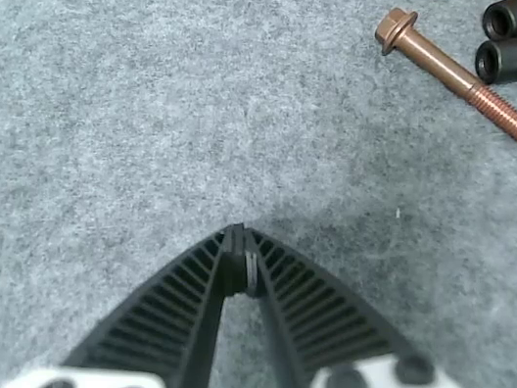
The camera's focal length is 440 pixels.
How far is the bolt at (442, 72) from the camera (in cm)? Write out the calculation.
Actual size ~ 6.9 cm
Edges: (384, 18), (509, 135)
Apparent size = sqrt((509 - 384)**2 + (135 - 18)**2) = 171 px
Depth = focal length * actual size / apparent size = 440 * 6.9 / 171 = 17.8 cm
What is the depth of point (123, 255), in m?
0.159
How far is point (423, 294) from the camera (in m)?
0.154
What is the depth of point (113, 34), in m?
0.199
